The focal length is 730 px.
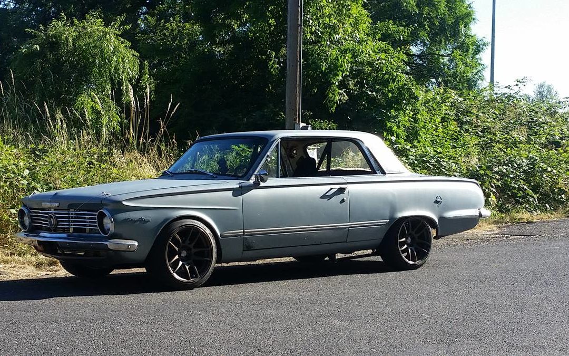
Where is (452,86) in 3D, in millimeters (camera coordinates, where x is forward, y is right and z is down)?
(37906, 8761, -4786)

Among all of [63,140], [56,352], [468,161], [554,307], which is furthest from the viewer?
[468,161]

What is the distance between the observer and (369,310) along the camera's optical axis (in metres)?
6.06

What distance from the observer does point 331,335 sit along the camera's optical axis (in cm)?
520

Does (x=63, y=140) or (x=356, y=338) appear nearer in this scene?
(x=356, y=338)

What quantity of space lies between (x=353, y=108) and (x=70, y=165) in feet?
31.4

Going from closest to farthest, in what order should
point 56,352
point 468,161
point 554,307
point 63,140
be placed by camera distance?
point 56,352 < point 554,307 < point 63,140 < point 468,161

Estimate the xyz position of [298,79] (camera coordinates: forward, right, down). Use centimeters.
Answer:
(1268, 25, -171)

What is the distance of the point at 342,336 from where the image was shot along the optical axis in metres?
5.17

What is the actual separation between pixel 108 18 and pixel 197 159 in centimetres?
2273

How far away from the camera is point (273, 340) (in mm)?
5055

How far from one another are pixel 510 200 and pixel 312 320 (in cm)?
1164

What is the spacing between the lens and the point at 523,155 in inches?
704

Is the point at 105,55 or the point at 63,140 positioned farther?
the point at 105,55

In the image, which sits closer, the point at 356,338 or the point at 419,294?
the point at 356,338

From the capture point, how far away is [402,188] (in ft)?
27.4

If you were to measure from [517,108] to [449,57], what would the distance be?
35.8ft

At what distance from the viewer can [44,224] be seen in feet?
23.2

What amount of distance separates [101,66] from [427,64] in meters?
23.6

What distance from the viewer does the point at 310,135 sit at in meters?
8.16

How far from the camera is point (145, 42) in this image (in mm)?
25547

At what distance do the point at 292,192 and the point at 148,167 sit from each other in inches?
208

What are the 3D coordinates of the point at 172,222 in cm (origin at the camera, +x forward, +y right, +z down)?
(680, -105, 42)
